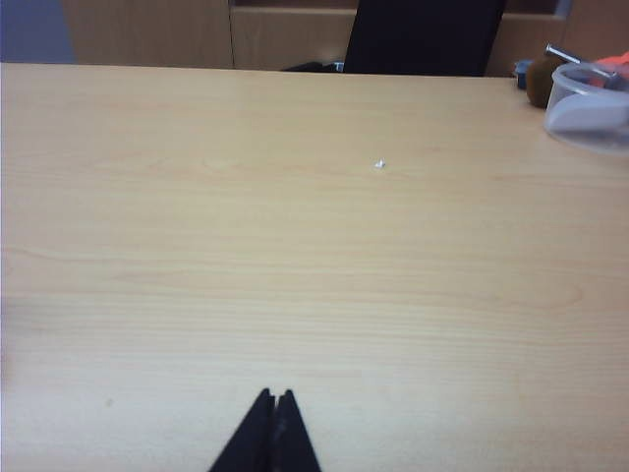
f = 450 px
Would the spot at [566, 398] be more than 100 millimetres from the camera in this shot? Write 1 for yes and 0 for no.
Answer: 1
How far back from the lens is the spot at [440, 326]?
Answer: 30.9 centimetres
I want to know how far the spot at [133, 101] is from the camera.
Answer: 68.9 centimetres
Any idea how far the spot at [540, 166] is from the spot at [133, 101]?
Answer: 58.2 centimetres
